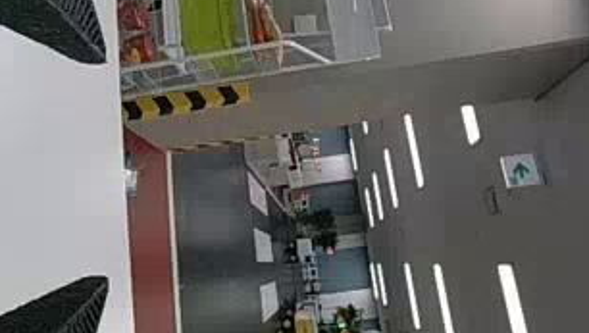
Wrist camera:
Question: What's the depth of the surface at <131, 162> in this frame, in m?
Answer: 2.197

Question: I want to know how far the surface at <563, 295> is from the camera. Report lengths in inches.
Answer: 119.9

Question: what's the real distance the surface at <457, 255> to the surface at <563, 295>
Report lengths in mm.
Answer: 2214

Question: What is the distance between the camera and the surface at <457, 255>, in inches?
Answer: 206.7

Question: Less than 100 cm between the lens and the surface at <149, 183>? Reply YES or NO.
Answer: NO

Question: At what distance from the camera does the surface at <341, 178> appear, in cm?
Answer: 920.6

